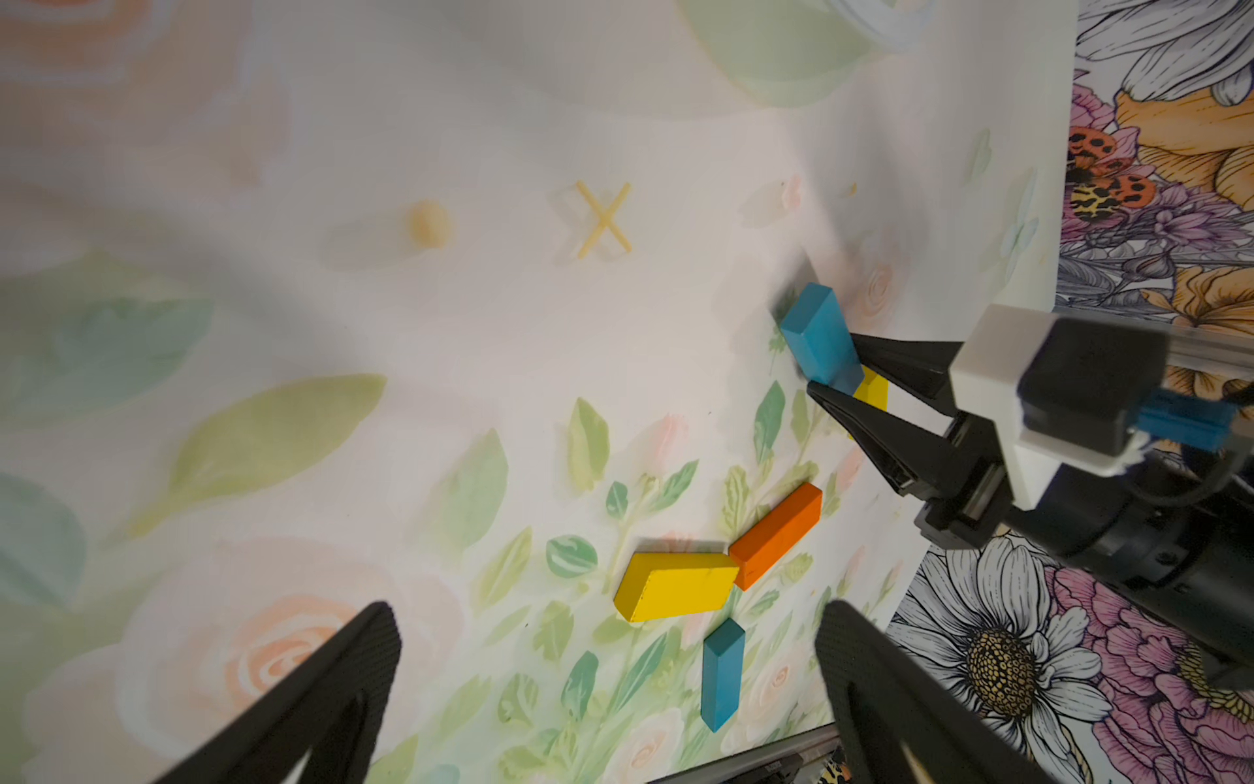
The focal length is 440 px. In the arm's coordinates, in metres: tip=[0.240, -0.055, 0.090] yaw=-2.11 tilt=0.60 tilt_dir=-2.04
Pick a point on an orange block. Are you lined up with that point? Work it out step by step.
Orange block: pixel (768, 540)
Going straight down, the gripper lands at: (483, 445)
Offset right in the picture ≈ 0.171 m
Offset up in the picture ≈ -0.126 m
Picture right, in the arm's axes = (cos(yaw), sin(yaw)) = (cos(-2.11), sin(-2.11)) = (-0.513, -0.858)
Picture up, in the arm's axes = (-sin(yaw), cos(yaw)) = (0.858, -0.513)
Move = offset right × picture right + offset up × picture up = 0.171 × (-0.513, -0.858) + (-0.126) × (0.858, -0.513) = (-0.196, -0.082) m
Goal = tip + move = (0.240, -0.055) + (-0.196, -0.082) = (0.044, -0.137) m
Distance to move = √((-0.196)² + (-0.082)²) = 0.212 m
Lined up (within 0.02 m)? 0.212 ≥ 0.02, so no
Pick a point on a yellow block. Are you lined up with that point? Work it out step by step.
Yellow block: pixel (673, 583)
Going straight down, the gripper lands at: (483, 445)
Offset right in the picture ≈ 0.085 m
Offset up in the picture ≈ -0.107 m
Picture right, in the arm's axes = (cos(yaw), sin(yaw)) = (cos(-2.11), sin(-2.11)) = (-0.513, -0.858)
Picture up, in the arm's axes = (-sin(yaw), cos(yaw)) = (0.858, -0.513)
Move = offset right × picture right + offset up × picture up = 0.085 × (-0.513, -0.858) + (-0.107) × (0.858, -0.513) = (-0.135, -0.018) m
Goal = tip + move = (0.240, -0.055) + (-0.135, -0.018) = (0.105, -0.073) m
Distance to move = √((-0.135)² + (-0.018)²) = 0.136 m
Lined up (within 0.02 m)? 0.136 ≥ 0.02, so no
